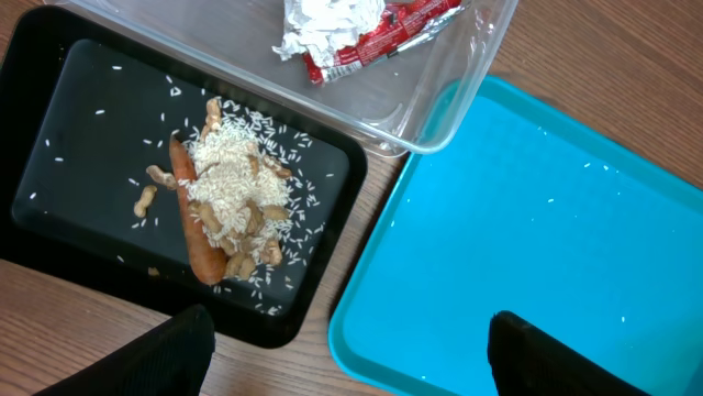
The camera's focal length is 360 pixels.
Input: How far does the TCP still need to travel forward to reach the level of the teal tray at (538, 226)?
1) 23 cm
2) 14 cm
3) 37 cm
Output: 1
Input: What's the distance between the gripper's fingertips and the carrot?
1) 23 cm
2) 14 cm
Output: 1
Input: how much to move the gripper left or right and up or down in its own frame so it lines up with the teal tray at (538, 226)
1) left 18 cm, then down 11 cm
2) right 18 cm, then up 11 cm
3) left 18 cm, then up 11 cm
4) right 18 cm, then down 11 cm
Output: 4
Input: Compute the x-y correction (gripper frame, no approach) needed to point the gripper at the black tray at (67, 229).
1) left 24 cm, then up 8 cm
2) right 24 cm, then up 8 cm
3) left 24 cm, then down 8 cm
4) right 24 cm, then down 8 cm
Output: 3
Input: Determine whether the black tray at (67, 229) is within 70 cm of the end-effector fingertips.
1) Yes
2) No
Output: 1
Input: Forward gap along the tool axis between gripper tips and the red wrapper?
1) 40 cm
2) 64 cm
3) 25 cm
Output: 3
